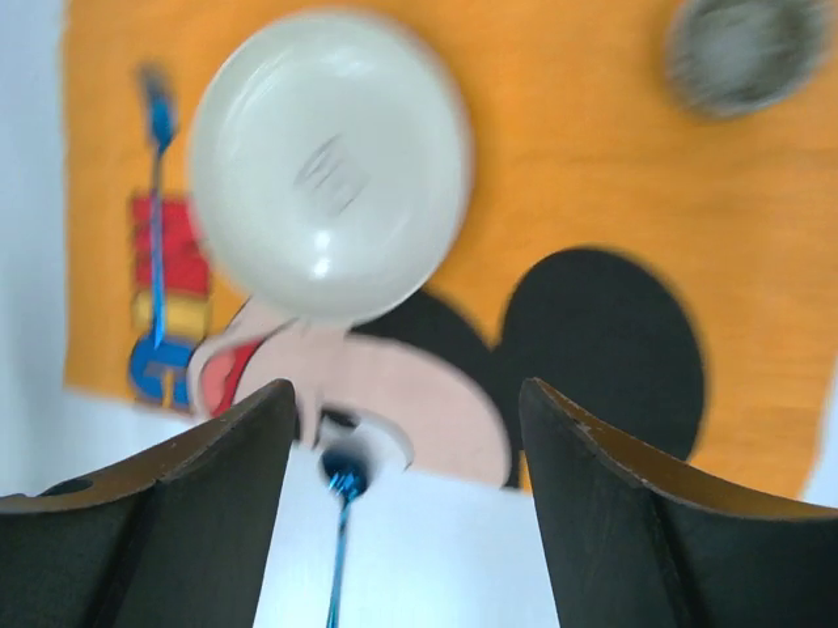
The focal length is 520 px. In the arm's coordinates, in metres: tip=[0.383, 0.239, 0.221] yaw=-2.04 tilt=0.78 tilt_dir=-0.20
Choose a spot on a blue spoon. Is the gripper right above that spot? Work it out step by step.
Blue spoon: at (345, 470)
Where the gripper would land: (485, 312)
Gap right in the image ≈ -0.099 m
Gap up in the image ≈ -0.120 m
Image right, in the arm's axes = (cos(yaw), sin(yaw)) = (cos(-2.04), sin(-2.04)) = (-0.452, -0.892)
Image up, in the arm's axes = (-sin(yaw), cos(yaw)) = (0.892, -0.452)
Move = gap right · image right + gap up · image up = -0.099 · (-0.452, -0.892) + (-0.120) · (0.892, -0.452) = (-0.062, 0.143) m
Target = tip + move = (0.383, 0.239) + (-0.062, 0.143) = (0.321, 0.382) m
Length of the move = √((-0.062)² + 0.143²) = 0.156 m
Lined up (within 0.02 m)? 0.156 ≥ 0.02, so no
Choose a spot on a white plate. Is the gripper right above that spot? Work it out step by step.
White plate: at (330, 149)
Where the gripper would land: (485, 312)
Gap right in the image ≈ -0.108 m
Gap up in the image ≈ 0.109 m
Image right, in the arm's axes = (cos(yaw), sin(yaw)) = (cos(-2.04), sin(-2.04)) = (-0.452, -0.892)
Image up, in the arm's axes = (-sin(yaw), cos(yaw)) = (0.892, -0.452)
Move = gap right · image right + gap up · image up = -0.108 · (-0.452, -0.892) + 0.109 · (0.892, -0.452) = (0.146, 0.047) m
Target = tip + move = (0.383, 0.239) + (0.146, 0.047) = (0.529, 0.286) m
Length of the move = √(0.146² + 0.047²) = 0.153 m
Lined up (within 0.02 m)? 0.153 ≥ 0.02, so no
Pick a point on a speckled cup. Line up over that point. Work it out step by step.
Speckled cup: at (740, 55)
Where the gripper would land: (485, 312)
Gap right in the image ≈ 0.140 m
Gap up in the image ≈ 0.152 m
Image right, in the arm's axes = (cos(yaw), sin(yaw)) = (cos(-2.04), sin(-2.04)) = (-0.452, -0.892)
Image up, in the arm's axes = (-sin(yaw), cos(yaw)) = (0.892, -0.452)
Move = gap right · image right + gap up · image up = 0.140 · (-0.452, -0.892) + 0.152 · (0.892, -0.452) = (0.072, -0.194) m
Target = tip + move = (0.383, 0.239) + (0.072, -0.194) = (0.455, 0.045) m
Length of the move = √(0.072² + (-0.194)²) = 0.207 m
Already lined up (within 0.02 m)? 0.207 ≥ 0.02, so no
